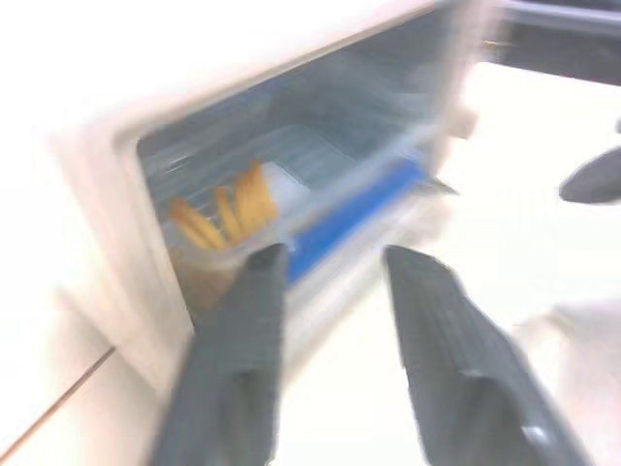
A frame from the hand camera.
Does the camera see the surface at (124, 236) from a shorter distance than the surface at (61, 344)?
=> yes
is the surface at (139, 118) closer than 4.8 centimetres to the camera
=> no
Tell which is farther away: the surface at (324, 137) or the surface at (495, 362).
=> That would be the surface at (324, 137).
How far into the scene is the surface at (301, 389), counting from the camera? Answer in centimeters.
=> Maybe 22.6 centimetres.
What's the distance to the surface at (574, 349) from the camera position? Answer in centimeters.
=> 24.4 centimetres from the camera.
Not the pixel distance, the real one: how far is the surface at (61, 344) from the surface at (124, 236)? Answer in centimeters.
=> ~21.7 centimetres
